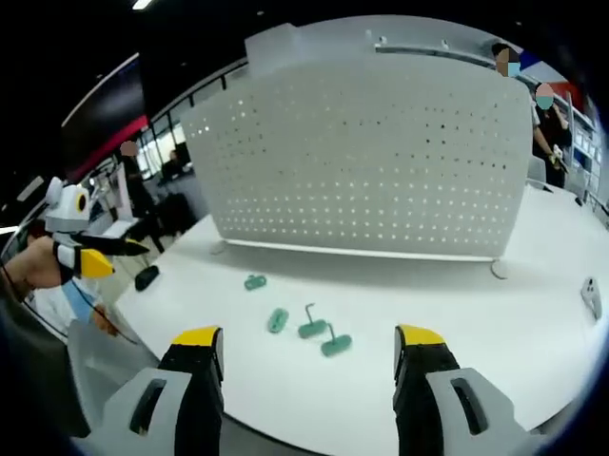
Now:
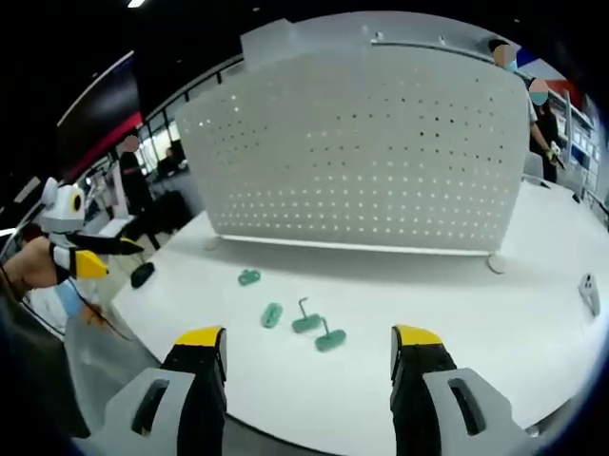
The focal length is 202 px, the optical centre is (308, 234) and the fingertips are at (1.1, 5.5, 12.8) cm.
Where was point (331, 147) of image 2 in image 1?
[336, 153]
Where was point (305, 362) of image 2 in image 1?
[311, 367]
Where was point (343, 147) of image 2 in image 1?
[347, 153]
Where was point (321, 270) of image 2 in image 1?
[327, 275]
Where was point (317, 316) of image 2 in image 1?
[323, 321]
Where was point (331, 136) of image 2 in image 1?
[336, 142]
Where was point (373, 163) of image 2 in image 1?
[380, 170]
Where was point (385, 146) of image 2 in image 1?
[391, 153]
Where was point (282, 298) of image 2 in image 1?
[288, 304]
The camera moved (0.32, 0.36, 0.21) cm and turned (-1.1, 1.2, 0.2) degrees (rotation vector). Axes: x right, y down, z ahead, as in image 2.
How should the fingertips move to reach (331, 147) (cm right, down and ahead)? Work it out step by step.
Match in image 1: (336, 153)
Lens distortion: small
Corrected for the turn = (336, 153) rotated by (1.1, -1.2, -0.2) degrees = (332, 149)
Shift in y = 149 - 147 = 2 px, too small to triangulate
Depth: about 30.3 cm
Right of the camera: about 3.8 cm
Down from the camera: about -14.1 cm
From the fingertips = (right, down, depth) - fingertips = (3.8, -14.1, 30.3) - (1.1, 5.5, 12.8) = (2.7, -19.6, 17.5) cm
Between the fingers? no
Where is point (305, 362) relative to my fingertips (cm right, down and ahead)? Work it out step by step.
Match in image 1: (311, 367)
Lens distortion: too large to triangulate
Depth: about 23.2 cm
Right of the camera: about -0.3 cm
Down from the camera: about 17.1 cm
From the fingertips = (right, down, depth) - fingertips = (-0.3, 17.1, 23.2) - (1.1, 5.5, 12.8) = (-1.4, 11.6, 10.4) cm
Between the fingers? no
